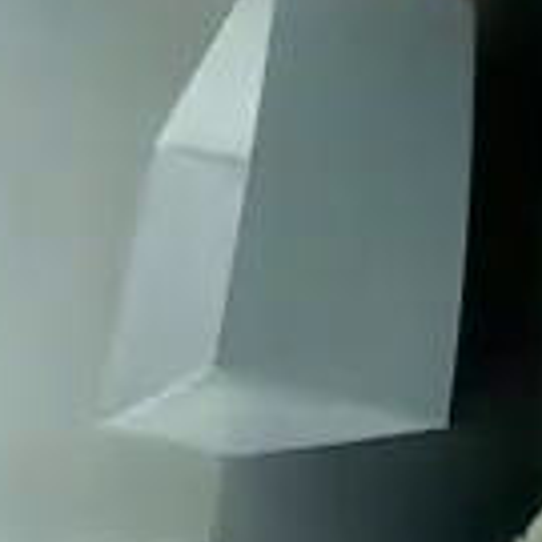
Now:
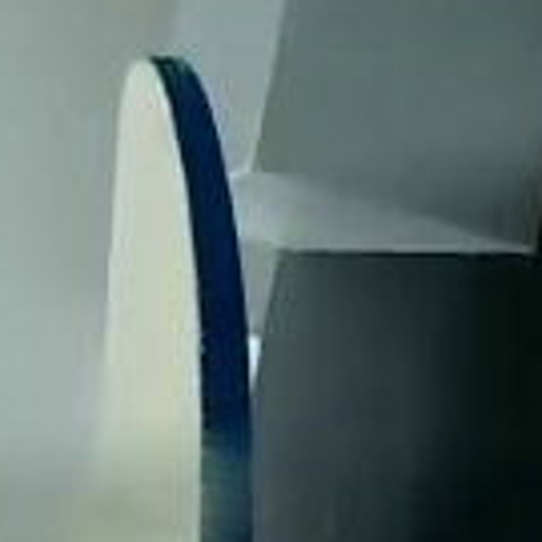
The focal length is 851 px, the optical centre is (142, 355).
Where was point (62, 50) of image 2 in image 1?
[16, 283]
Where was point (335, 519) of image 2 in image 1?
out of view
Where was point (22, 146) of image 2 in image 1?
out of view
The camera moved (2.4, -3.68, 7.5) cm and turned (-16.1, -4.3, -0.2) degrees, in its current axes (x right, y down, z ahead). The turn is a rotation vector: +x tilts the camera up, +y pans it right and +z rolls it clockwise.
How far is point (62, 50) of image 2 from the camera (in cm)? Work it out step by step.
Same point in image 1: (16, 283)
Lens distortion: too large to triangulate
Depth: about 155.2 cm
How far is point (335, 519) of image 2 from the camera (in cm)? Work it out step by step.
Same point in image 1: out of view, so can't triangulate
Depth: about 51.9 cm
